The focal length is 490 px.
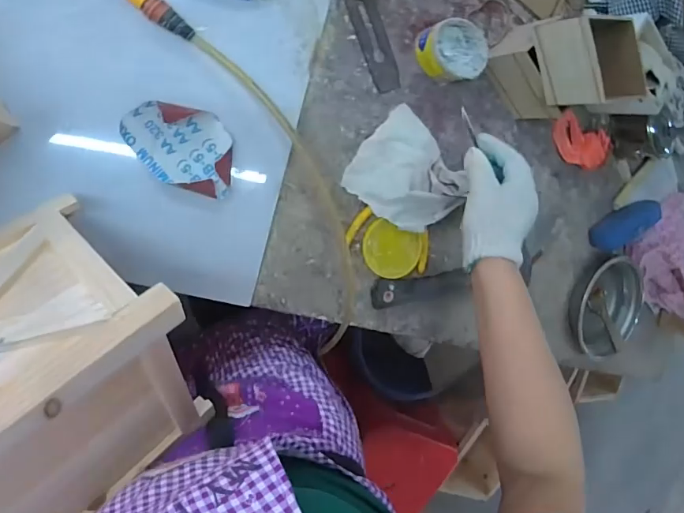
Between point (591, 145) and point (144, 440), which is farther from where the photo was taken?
point (591, 145)

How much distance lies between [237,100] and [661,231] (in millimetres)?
754

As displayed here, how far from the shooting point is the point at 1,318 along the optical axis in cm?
30.9

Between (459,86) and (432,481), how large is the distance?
854mm

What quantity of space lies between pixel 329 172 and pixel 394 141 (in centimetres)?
9.3

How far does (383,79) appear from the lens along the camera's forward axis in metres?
0.582

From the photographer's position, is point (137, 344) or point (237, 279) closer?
point (137, 344)

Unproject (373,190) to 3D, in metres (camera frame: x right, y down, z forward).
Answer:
(0.039, -0.080, 0.589)

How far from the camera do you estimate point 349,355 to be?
1.038m

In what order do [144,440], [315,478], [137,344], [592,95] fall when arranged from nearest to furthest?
[137,344] → [315,478] → [144,440] → [592,95]

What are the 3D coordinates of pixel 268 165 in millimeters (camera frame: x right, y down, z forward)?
(-81, -103, 538)

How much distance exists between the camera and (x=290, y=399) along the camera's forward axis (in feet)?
1.660

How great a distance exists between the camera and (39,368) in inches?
11.07

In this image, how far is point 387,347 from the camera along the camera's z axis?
1.066 meters

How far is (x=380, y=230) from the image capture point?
0.611m

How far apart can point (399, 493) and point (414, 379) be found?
26.9 centimetres

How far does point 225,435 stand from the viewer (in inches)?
17.09

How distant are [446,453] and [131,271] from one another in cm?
87.5

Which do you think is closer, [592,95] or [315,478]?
[315,478]

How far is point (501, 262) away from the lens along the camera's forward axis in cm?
44.6

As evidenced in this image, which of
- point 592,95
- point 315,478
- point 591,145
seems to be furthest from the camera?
point 591,145

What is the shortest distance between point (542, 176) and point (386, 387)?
60.7cm

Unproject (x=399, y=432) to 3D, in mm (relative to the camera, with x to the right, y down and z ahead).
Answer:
(138, 387, 1026)
